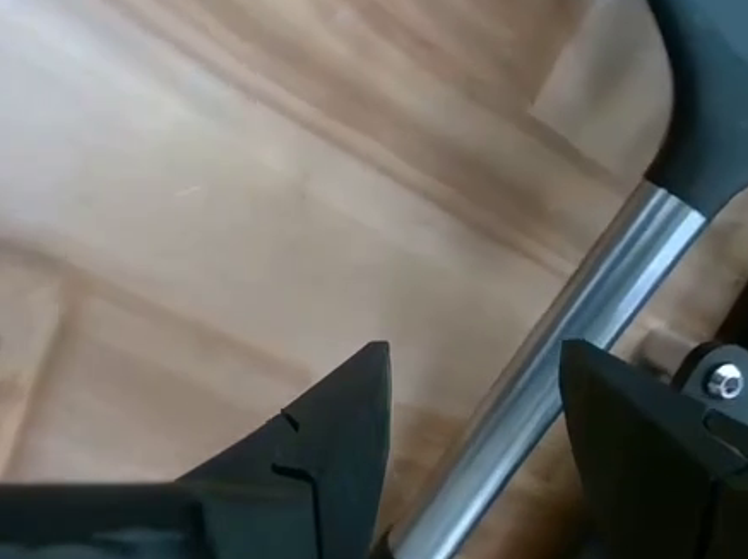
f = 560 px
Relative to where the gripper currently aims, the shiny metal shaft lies 1.4 inches right and 0.6 inches up.
